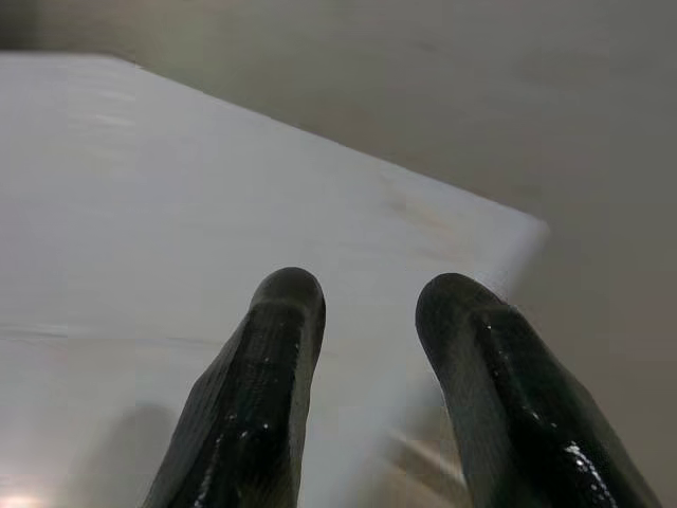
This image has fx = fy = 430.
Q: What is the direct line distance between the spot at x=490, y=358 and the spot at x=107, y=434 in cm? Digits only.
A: 12.7
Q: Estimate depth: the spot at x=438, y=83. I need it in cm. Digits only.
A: 76.6
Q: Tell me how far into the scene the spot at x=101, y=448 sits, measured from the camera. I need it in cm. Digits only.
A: 13.1
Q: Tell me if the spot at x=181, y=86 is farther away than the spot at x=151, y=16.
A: no
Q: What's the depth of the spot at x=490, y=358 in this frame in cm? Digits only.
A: 6.8
